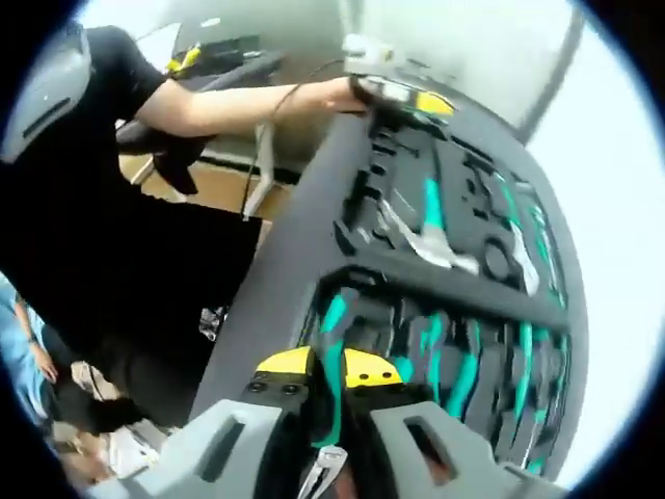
Compare the point at 150,183 with the point at 266,297: which one is closer to the camera?
The point at 266,297.
Going by depth from the camera, is the point at 369,134 the nearer one relative to the point at 345,232? Write 1 for yes and 0 for no.
0
how far is it the point at 369,134 to the point at 266,297
0.225 metres.
How far is the point at 291,270 from where the picture was taken?
0.176 metres.
